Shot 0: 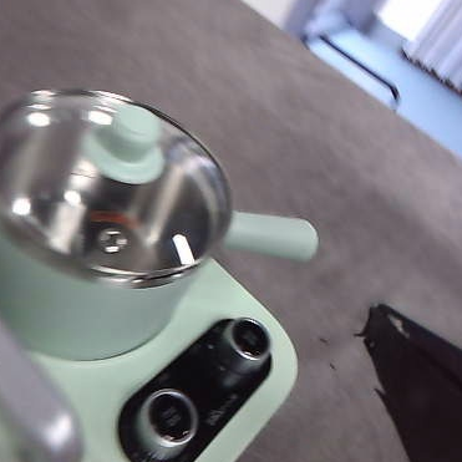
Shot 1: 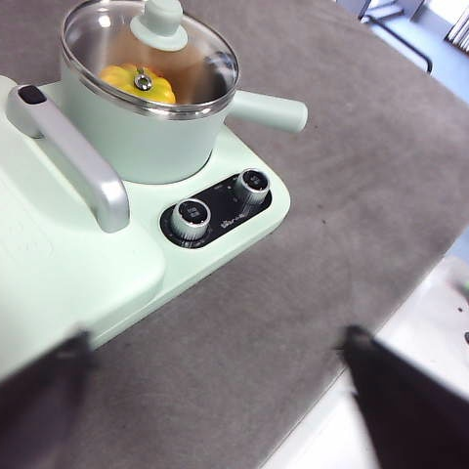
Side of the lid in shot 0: left.
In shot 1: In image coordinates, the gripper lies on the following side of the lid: right.
